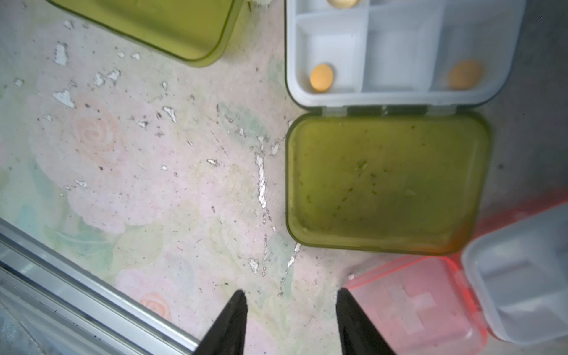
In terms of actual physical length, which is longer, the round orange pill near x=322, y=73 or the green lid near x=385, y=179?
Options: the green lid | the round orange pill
the green lid
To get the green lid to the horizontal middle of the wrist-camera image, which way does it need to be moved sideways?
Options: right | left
left
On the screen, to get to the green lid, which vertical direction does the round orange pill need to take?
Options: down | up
down
